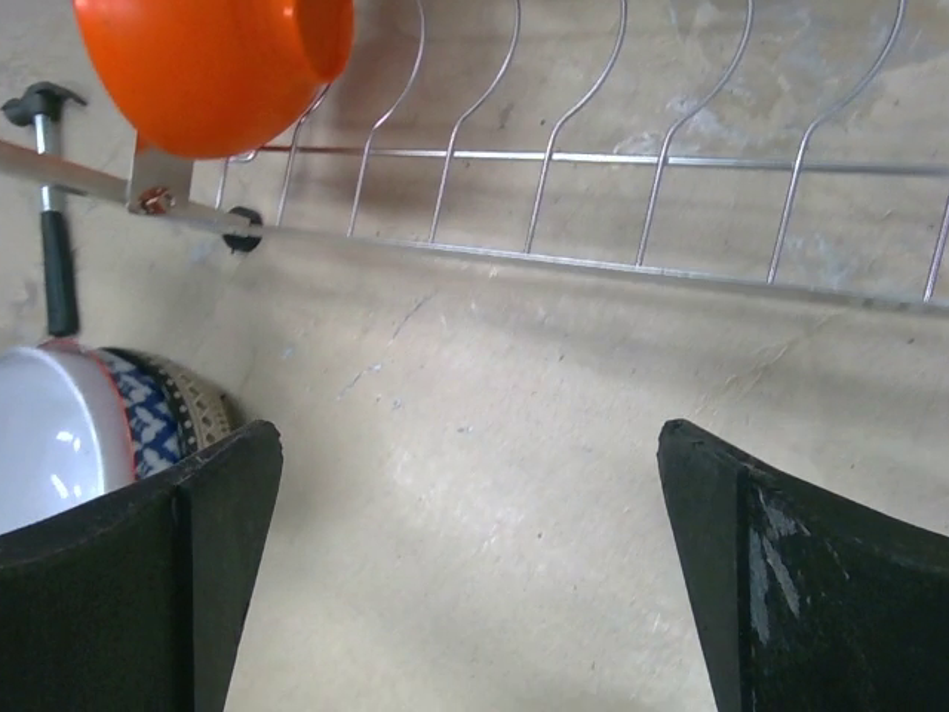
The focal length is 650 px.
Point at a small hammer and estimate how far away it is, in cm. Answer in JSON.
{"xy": [33, 110], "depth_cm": 40.9}
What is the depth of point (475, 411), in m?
0.279
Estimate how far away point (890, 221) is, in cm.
21.1
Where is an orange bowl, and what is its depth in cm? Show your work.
Location: (217, 67)
Endpoints: (101, 79), (332, 79)
Size in pixels = 332 - 101 = 231 px
Real size ~ 7.5 cm
Distance = focal length * real size / size in pixels = 650 * 7.5 / 231 = 21.1 cm
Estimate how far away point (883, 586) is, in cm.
6.9
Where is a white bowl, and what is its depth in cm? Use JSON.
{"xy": [42, 459], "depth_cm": 29.9}
